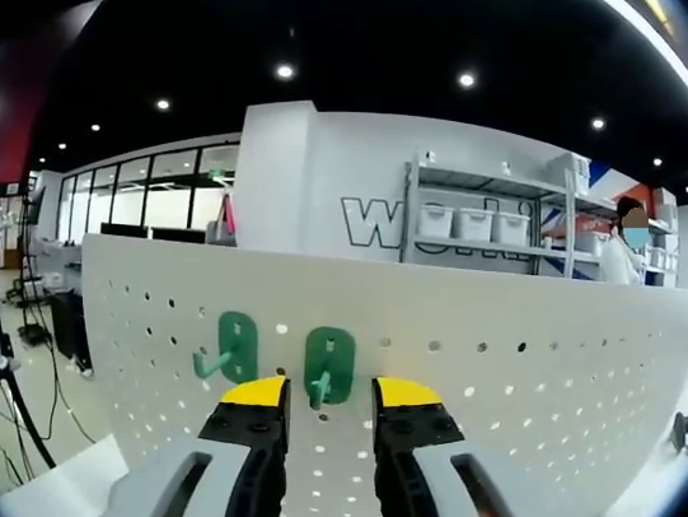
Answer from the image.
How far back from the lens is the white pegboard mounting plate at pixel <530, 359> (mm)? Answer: 115 millimeters
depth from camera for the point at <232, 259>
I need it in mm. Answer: 134 millimeters
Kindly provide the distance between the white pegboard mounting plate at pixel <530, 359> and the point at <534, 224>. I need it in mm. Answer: 2916 millimeters
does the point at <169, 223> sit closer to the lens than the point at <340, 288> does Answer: No
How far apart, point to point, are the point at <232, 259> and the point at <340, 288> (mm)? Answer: 60 millimeters
